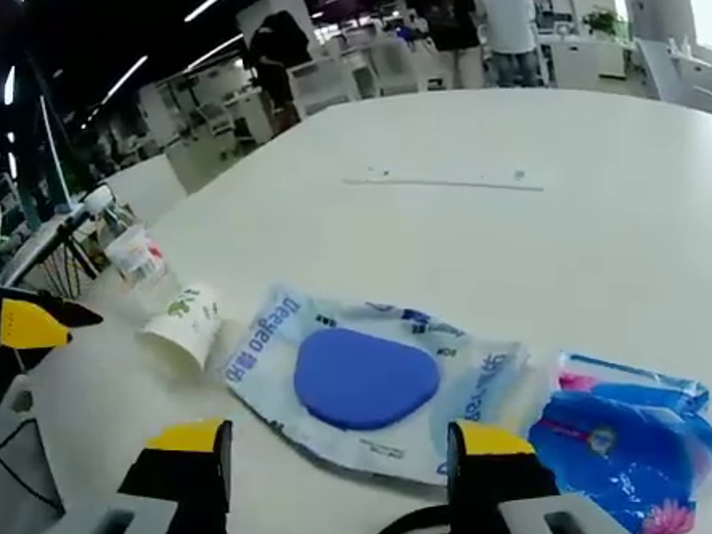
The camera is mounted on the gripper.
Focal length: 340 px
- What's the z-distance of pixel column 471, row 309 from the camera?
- 0.253 m, roughly.
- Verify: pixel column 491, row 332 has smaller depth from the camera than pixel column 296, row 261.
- yes
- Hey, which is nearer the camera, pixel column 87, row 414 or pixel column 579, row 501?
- Pixel column 579, row 501 is nearer the lens.
